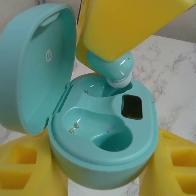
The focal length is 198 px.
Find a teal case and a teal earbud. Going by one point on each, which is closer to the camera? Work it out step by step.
Teal case: pixel (107, 159), depth ≈ 5.6 cm
Teal earbud: pixel (115, 65), depth ≈ 8.3 cm
Comparison: 5.6 < 8.3
Answer: teal case
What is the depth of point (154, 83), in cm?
48.5
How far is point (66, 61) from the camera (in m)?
0.099
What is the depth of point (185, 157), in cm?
7.0
